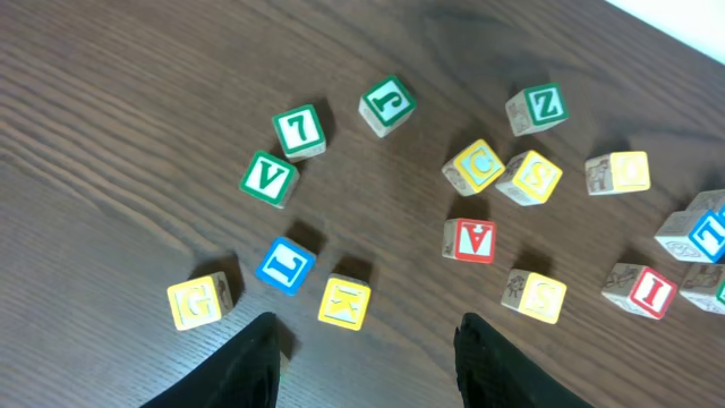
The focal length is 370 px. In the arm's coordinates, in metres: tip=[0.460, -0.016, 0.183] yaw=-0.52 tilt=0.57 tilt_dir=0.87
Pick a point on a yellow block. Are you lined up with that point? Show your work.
Yellow block: at (346, 298)
Where the gripper would land: (337, 278)
Offset right in the picture ≈ 0.006 m
Offset up in the picture ≈ -0.013 m
Picture right, in the arm's axes = (cos(yaw), sin(yaw)) = (cos(-0.52), sin(-0.52)) = (0.868, -0.497)
Picture up, in the arm's axes = (-sin(yaw), cos(yaw)) = (0.497, 0.868)
Move = offset right · picture right + offset up · picture up = 0.006 · (0.868, -0.497) + (-0.013) · (0.497, 0.868) = (-0.001, -0.014) m
Goal = tip + move = (0.460, -0.016) + (-0.001, -0.014) = (0.459, -0.030) m
Length of the move = √((-0.001)² + (-0.014)²) = 0.014 m
Lined up (within 0.02 m)? 0.014 < 0.02, so yes
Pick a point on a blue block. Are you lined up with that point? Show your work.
Blue block: at (288, 262)
Where the gripper would land: (337, 278)
Offset right in the picture ≈ -0.033 m
Offset up in the picture ≈ 0.011 m
Picture right, in the arm's axes = (cos(yaw), sin(yaw)) = (cos(-0.52), sin(-0.52)) = (0.868, -0.497)
Picture up, in the arm's axes = (-sin(yaw), cos(yaw)) = (0.497, 0.868)
Move = offset right · picture right + offset up · picture up = -0.033 · (0.868, -0.497) + 0.011 · (0.497, 0.868) = (-0.023, 0.026) m
Goal = tip + move = (0.460, -0.016) + (-0.023, 0.026) = (0.437, 0.010) m
Length of the move = √((-0.023)² + 0.026²) = 0.035 m
Lined up (within 0.02 m)? 0.035 ≥ 0.02, so no
